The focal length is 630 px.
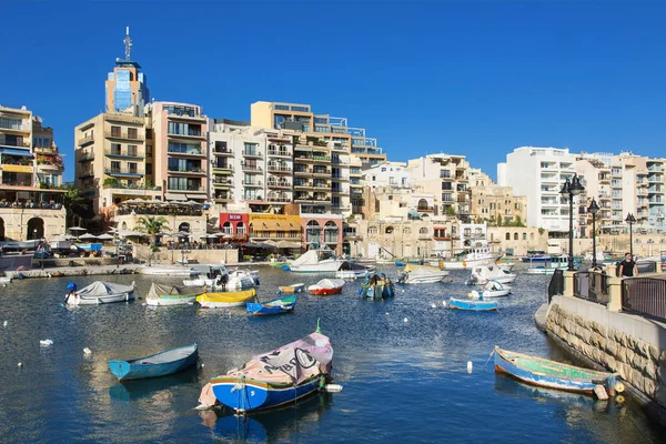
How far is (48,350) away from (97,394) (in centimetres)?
846

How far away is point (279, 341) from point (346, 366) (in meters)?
6.00

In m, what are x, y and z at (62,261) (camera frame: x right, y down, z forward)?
(-28.41, 4.14, 66.44)

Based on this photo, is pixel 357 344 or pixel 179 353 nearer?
pixel 179 353

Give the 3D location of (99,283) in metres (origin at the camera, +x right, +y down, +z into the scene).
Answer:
(-16.46, 4.34, 44.53)

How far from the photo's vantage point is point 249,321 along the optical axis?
36625 millimetres

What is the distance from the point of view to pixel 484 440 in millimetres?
17203

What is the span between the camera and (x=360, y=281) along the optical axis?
6431cm

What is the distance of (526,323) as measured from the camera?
35406 mm

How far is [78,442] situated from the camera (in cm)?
1695

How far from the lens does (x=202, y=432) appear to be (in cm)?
1750

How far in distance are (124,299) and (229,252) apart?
3332 cm

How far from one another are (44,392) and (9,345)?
30.8 feet

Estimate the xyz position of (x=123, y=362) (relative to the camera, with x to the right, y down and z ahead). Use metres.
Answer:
(-7.26, 4.87, 21.92)

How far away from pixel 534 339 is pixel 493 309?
11111 mm

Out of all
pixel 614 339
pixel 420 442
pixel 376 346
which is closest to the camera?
pixel 420 442

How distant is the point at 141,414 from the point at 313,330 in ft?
49.3

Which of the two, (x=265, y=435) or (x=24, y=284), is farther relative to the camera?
(x=24, y=284)

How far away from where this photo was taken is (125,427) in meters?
18.0

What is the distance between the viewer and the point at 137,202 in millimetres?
78562

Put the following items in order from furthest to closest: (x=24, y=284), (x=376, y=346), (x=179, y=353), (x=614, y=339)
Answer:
(x=24, y=284), (x=376, y=346), (x=179, y=353), (x=614, y=339)

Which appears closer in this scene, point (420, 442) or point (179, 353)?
point (420, 442)

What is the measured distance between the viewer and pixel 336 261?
74562mm
